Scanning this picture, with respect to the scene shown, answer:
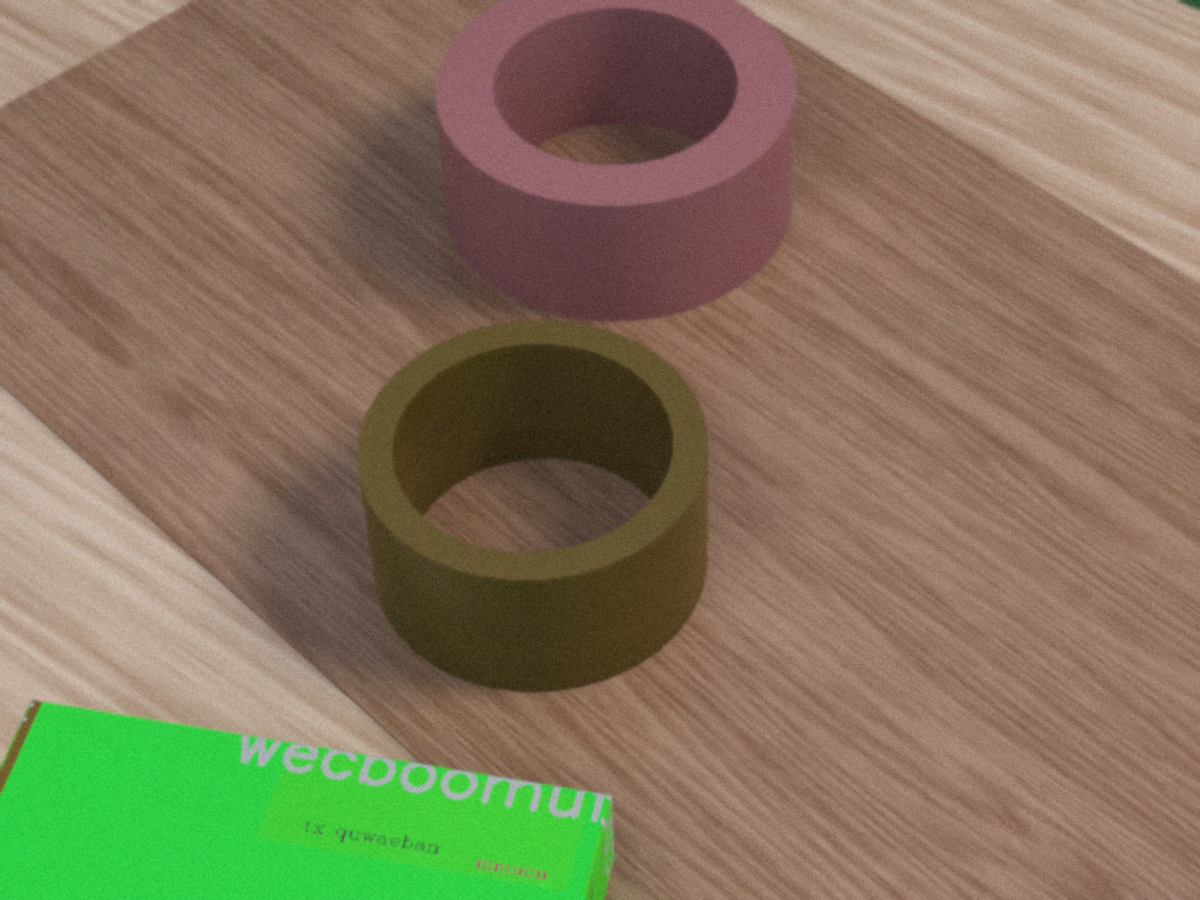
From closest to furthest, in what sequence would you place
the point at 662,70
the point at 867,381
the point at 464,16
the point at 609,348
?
the point at 609,348
the point at 867,381
the point at 662,70
the point at 464,16

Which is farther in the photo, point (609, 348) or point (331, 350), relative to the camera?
point (331, 350)

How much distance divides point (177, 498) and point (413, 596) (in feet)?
0.324

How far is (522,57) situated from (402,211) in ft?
0.207

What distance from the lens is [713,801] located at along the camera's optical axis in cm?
65.1

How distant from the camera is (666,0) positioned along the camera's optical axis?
2.627 ft

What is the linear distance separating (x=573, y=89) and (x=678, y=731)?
0.249 meters

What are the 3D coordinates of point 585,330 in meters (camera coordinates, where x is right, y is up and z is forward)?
(-0.004, 0.034, 0.701)

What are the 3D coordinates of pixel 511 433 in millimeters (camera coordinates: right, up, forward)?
(-26, 5, 724)

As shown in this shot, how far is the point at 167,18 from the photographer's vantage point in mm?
879

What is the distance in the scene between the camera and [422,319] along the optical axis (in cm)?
77.4

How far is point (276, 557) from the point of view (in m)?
0.711

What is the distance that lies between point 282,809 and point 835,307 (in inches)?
10.02

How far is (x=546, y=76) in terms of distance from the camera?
81.0 centimetres

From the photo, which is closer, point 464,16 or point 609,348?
point 609,348

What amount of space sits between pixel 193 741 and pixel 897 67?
364 millimetres

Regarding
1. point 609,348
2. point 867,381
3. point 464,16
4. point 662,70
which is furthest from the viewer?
point 464,16

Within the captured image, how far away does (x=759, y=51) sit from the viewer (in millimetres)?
782

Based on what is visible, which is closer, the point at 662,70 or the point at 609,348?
the point at 609,348

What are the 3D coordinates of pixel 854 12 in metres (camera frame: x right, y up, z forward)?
(0.089, 0.153, 0.873)

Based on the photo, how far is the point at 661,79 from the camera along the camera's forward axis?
2.680 feet

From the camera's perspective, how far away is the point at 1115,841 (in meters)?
0.639

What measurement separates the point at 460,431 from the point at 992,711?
6.68 inches
